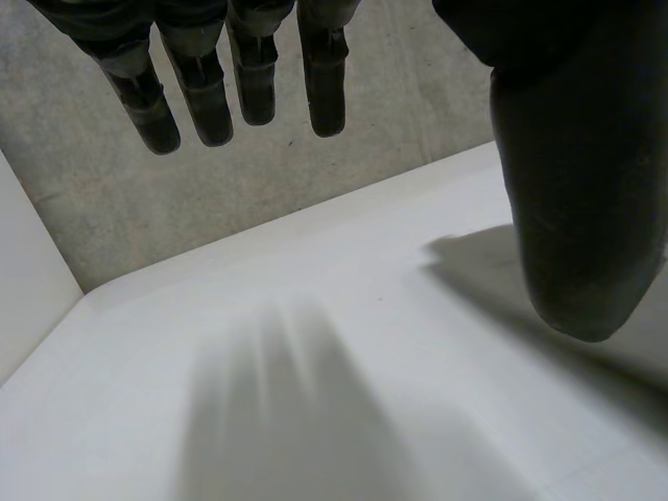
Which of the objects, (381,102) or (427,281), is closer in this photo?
(427,281)

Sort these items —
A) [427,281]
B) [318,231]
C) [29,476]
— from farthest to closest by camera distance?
[318,231] > [427,281] > [29,476]

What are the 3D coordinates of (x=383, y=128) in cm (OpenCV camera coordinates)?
(7.6, -19.5, 63.7)

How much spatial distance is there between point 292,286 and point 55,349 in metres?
0.248

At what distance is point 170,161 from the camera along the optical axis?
57.5 cm

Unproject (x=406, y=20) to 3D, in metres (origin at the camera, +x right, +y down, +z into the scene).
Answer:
(0.105, -0.345, 0.600)

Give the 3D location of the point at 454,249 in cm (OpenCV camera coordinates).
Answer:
(11.2, -0.4, 38.3)

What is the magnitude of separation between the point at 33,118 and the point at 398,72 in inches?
19.84

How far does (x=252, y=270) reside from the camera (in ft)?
1.524

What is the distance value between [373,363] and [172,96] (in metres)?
0.474

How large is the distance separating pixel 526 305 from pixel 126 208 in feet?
1.744

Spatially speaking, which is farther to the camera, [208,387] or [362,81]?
[362,81]

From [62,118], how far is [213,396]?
464mm

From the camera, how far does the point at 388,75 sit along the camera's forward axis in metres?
0.616

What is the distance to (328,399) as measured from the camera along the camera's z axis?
247mm

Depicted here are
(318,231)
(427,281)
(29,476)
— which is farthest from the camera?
(318,231)

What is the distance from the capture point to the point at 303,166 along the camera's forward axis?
62.2 cm

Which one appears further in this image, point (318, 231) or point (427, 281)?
point (318, 231)

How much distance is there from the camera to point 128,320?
42.7 centimetres

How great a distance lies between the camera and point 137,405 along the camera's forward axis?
0.288 metres

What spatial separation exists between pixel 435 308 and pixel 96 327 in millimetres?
356

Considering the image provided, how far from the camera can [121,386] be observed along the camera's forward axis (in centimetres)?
31.3

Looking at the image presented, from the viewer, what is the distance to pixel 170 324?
0.393 metres
